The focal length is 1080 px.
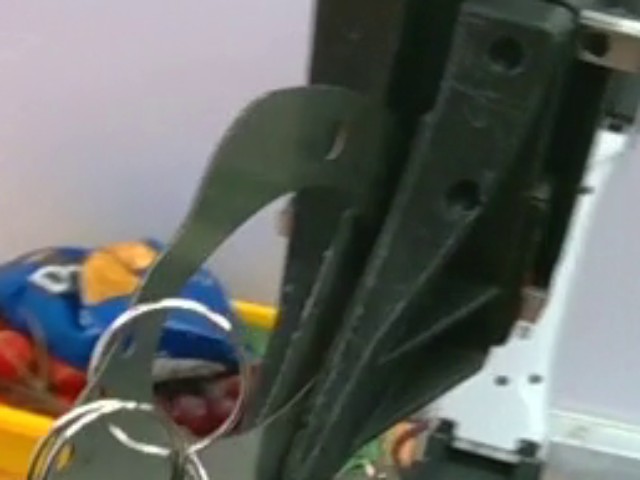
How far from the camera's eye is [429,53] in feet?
0.827

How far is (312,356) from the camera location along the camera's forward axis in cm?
25.2

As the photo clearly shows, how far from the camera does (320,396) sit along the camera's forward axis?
9.68 inches

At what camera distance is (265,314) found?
36.31 inches

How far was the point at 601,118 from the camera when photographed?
267 mm

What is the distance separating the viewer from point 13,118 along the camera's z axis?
950mm

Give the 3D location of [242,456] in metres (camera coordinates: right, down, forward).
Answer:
(-0.018, 0.051, 0.248)

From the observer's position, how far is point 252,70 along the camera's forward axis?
2.937ft

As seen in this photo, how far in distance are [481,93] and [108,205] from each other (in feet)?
2.478

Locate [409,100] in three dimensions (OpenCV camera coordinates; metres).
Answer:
(0.020, -0.031, 0.255)

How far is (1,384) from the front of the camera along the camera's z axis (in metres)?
0.785

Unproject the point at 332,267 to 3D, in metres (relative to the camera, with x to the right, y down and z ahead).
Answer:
(0.002, 0.007, 0.253)

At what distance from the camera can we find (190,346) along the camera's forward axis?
81.0 centimetres
